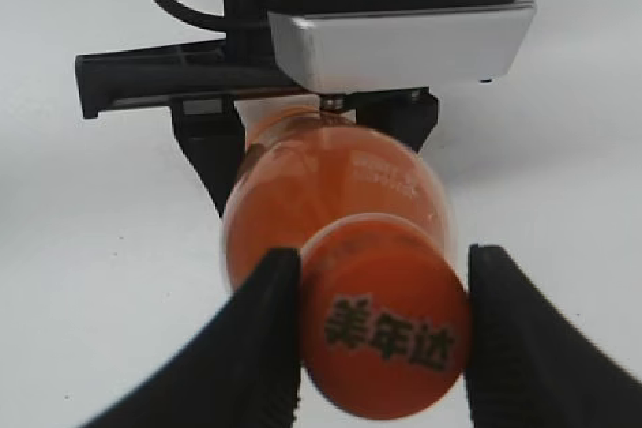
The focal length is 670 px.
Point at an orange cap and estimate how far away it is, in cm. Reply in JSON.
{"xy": [385, 315], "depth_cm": 10.4}
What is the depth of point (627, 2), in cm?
36.7
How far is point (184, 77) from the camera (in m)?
0.230
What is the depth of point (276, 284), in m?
0.101
